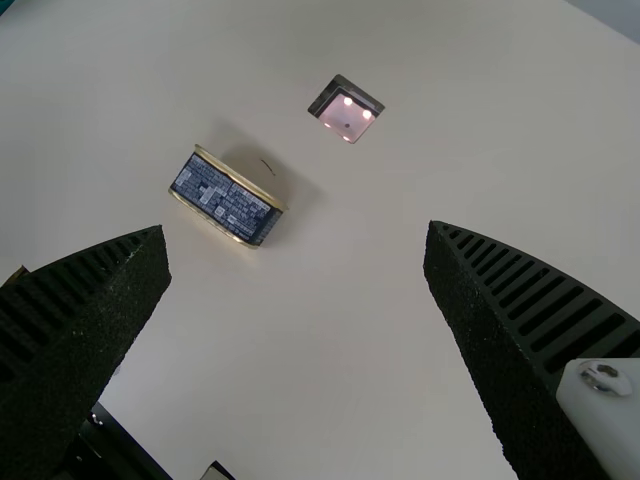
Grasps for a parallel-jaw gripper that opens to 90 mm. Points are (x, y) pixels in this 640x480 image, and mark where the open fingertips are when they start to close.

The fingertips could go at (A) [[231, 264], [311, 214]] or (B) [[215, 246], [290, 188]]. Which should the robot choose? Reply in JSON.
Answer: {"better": "B", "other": "slips"}

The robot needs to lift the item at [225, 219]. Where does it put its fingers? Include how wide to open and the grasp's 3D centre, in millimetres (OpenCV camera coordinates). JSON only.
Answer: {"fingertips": [[207, 233], [251, 171]], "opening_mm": 71, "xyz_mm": [-85, -35, 368]}

